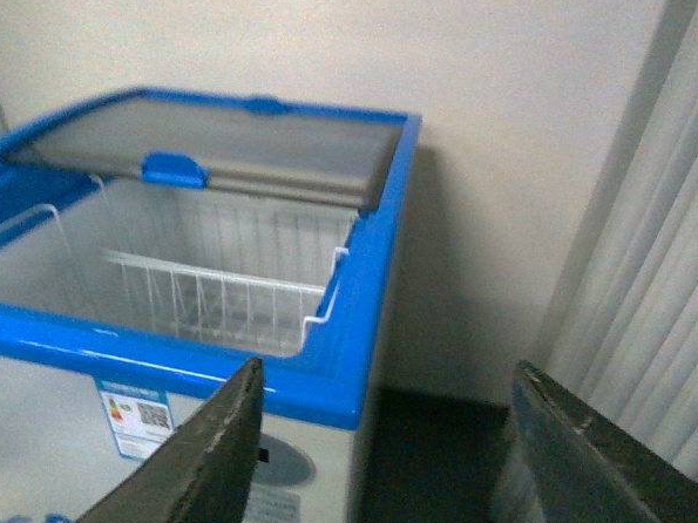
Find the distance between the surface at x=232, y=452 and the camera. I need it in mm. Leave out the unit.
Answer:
82
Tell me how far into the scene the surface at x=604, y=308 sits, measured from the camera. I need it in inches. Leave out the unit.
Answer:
26.5
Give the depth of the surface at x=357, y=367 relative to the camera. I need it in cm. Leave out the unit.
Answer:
36.6
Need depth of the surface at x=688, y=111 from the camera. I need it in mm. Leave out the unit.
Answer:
534
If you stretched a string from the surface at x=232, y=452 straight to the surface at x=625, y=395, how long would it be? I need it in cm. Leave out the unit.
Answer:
68.5
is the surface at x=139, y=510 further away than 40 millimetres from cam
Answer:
yes
